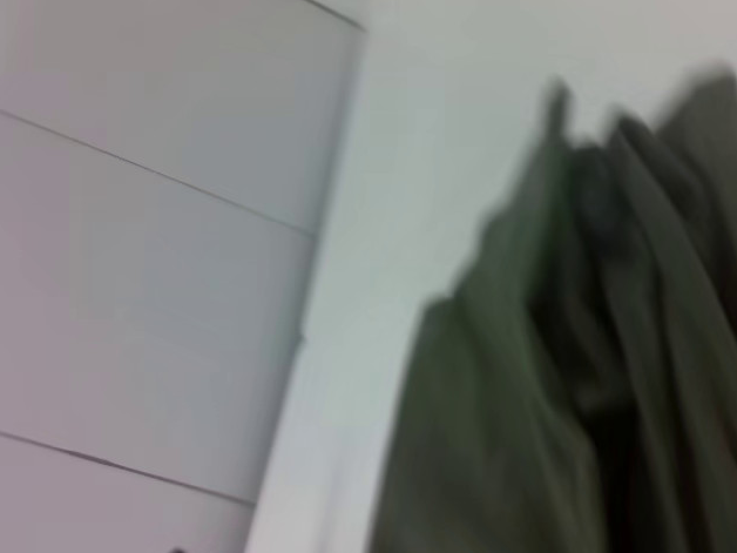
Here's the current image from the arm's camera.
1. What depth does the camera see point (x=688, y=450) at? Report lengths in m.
I'd say 0.271 m.
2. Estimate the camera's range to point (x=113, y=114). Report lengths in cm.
I'd estimate 102.0 cm.
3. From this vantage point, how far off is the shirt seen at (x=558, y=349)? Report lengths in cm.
Estimated at 32.2 cm.
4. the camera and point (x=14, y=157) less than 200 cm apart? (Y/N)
Y
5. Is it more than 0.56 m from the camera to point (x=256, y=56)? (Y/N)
Y
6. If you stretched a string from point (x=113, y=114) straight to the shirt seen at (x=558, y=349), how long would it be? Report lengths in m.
About 0.869 m.
